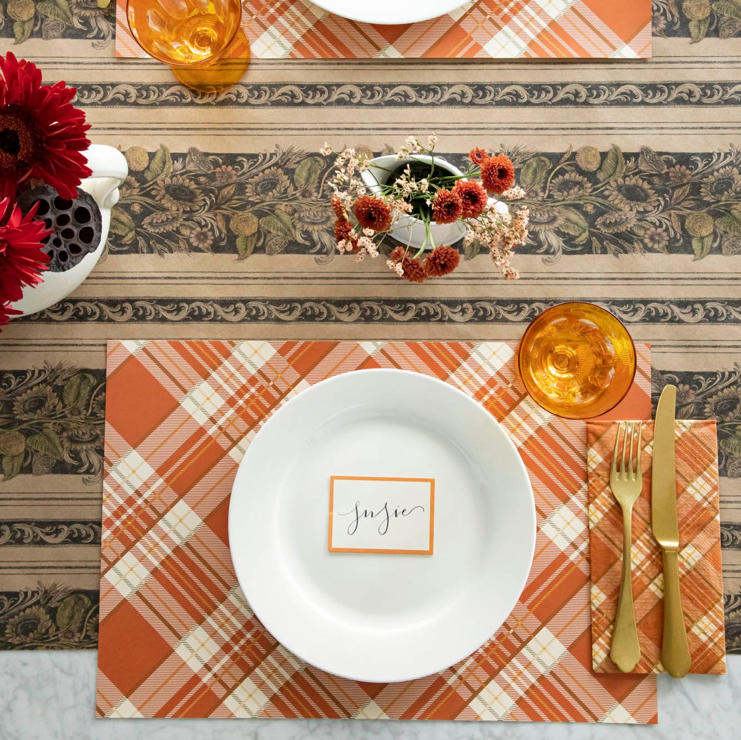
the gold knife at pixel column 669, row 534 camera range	80 centimeters
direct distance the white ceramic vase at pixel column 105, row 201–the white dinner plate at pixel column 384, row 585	37 centimeters
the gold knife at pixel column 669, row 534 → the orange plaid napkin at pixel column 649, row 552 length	2 centimeters
